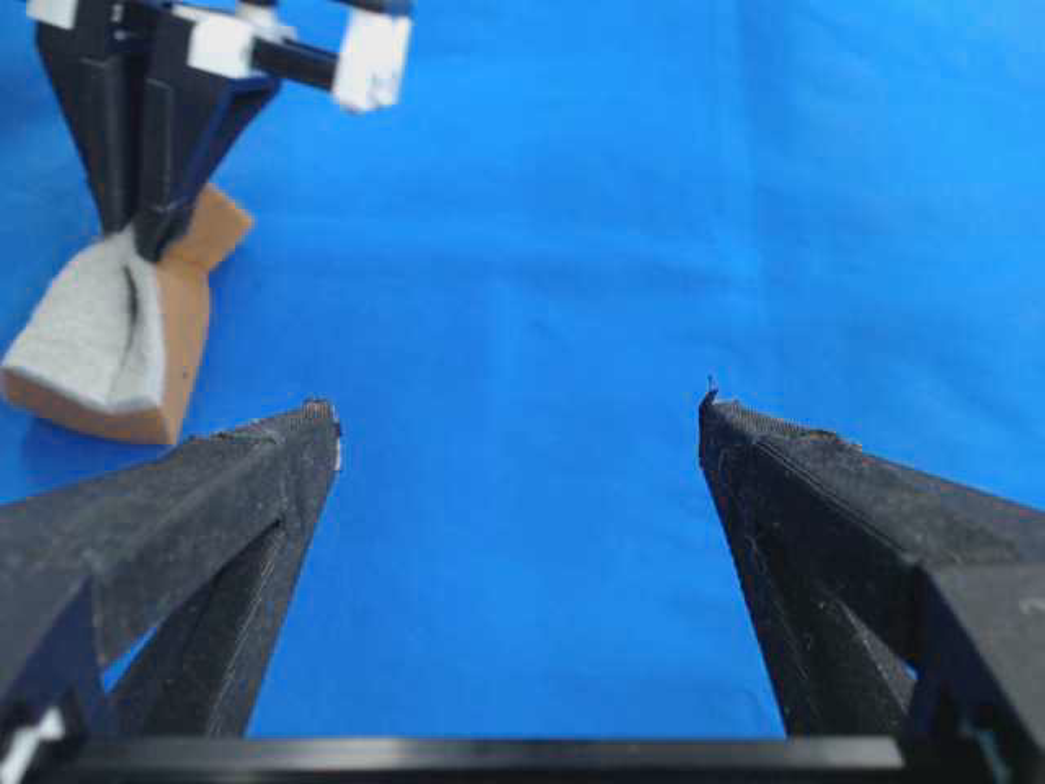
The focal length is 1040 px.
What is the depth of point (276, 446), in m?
0.137
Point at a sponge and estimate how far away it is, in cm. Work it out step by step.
Position in the image: (103, 363)
Edges: (56, 278), (206, 329)
Size in pixels = √((206 − 56)² + (329 − 278)²) = 158 px
Actual size ≈ 5.1 cm
Depth = focal length × actual size ÷ size in pixels = 1040 × 5.1 ÷ 158 = 33.6 cm
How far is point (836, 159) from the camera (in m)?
0.421
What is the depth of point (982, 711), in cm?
8.7
